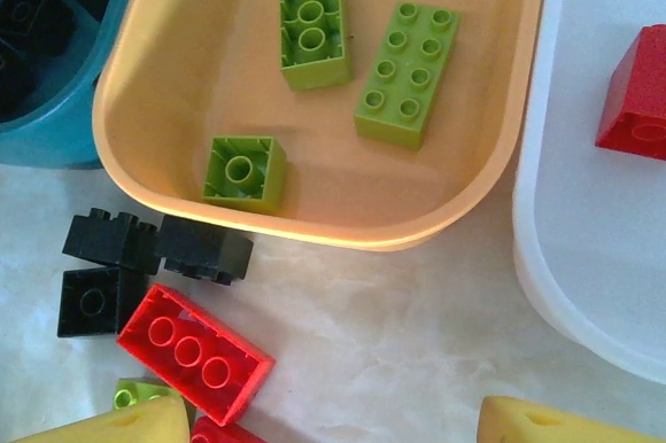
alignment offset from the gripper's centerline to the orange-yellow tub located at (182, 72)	73 mm left; 54 mm up.
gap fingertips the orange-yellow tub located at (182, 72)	192 mm.
